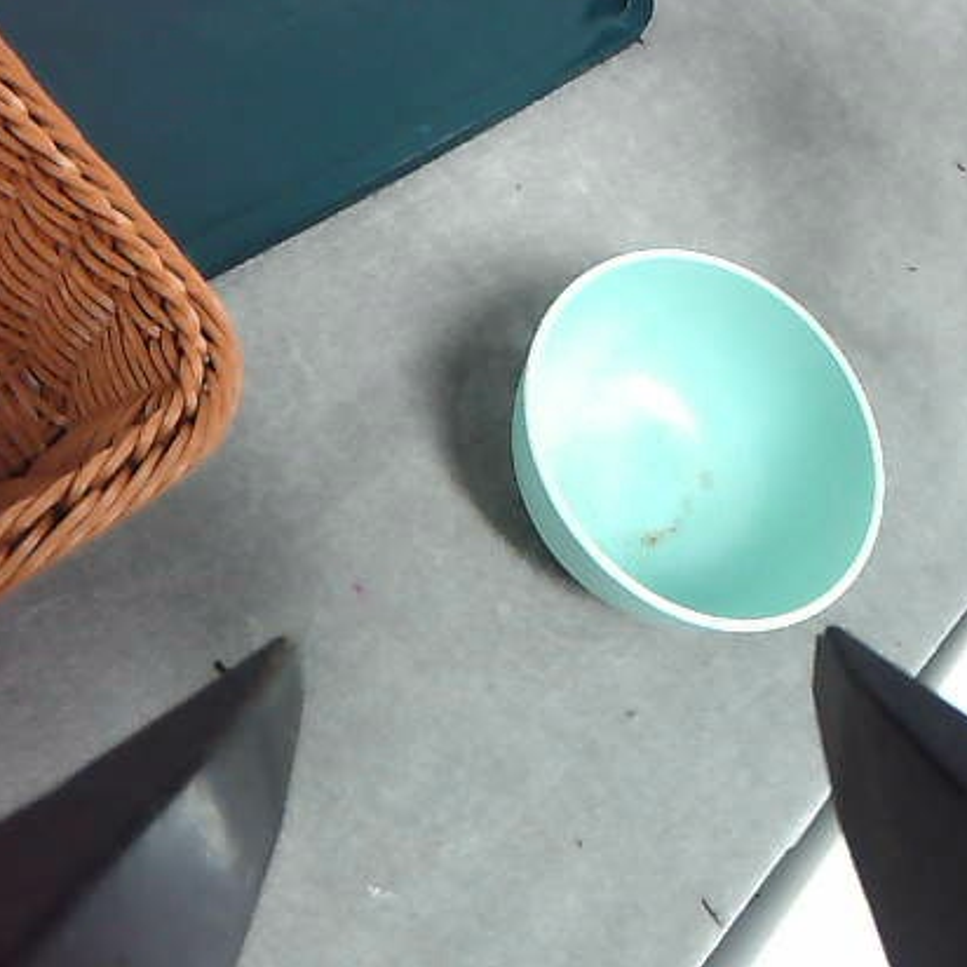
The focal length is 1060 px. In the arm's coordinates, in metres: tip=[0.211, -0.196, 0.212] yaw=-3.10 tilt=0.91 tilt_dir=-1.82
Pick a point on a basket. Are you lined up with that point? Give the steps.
Basket: at (41, 353)
Spot straight below the gripper: (323, 849)
Gap right in the image ≈ -0.091 m
Gap up in the image ≈ 0.118 m
Image right, in the arm's axes = (cos(yaw), sin(yaw)) = (cos(-3.10), sin(-3.10)) = (-0.999, -0.042)
Image up, in the arm's axes = (-sin(yaw), cos(yaw)) = (0.042, -0.999)
Move = gap right * image right + gap up * image up = -0.091 * (-0.999, -0.042) + 0.118 * (0.042, -0.999) = (0.096, -0.114) m
Goal = tip + move = (0.211, -0.196) + (0.096, -0.114) = (0.307, -0.310) m
Length of the move = sqrt(0.096^2 + (-0.114)^2) = 0.149 m
Lined up (within 0.02 m)? 0.149 >= 0.02, so no
